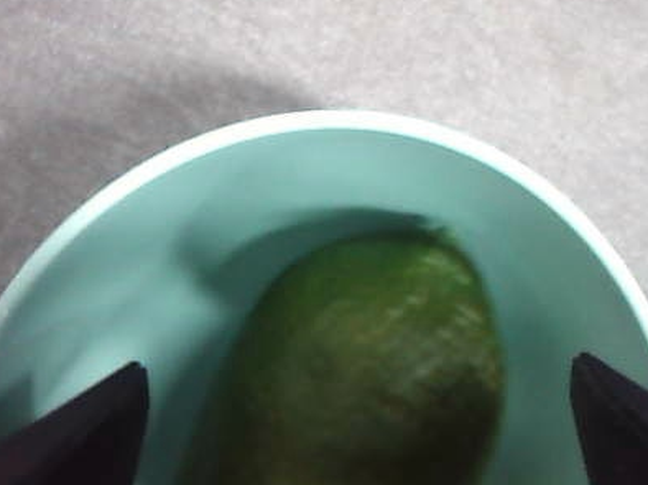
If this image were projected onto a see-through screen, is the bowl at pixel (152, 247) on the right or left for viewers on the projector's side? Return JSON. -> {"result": "left"}
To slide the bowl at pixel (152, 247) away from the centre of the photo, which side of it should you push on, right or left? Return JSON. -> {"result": "right"}
